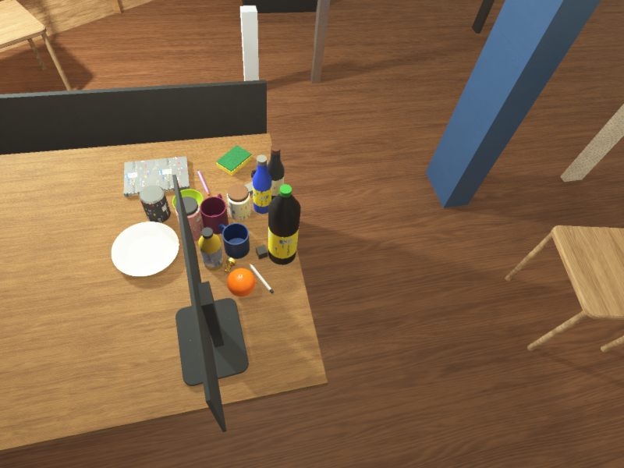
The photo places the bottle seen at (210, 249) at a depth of 1.1 metres.
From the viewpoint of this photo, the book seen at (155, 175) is 1.4 metres away.
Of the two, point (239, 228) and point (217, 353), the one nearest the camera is point (217, 353).
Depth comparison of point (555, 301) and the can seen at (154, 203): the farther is point (555, 301).
